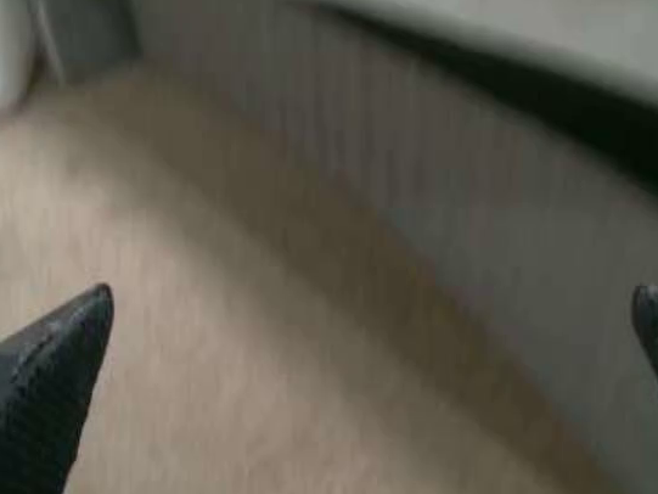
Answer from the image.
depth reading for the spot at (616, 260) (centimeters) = 37.6
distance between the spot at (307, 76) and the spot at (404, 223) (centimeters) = 16.6
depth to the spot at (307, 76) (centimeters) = 63.5
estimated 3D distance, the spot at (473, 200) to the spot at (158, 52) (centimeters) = 52.5
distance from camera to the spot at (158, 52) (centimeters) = 82.9
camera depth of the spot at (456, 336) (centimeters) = 50.5
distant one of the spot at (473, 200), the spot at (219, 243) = spot at (219, 243)
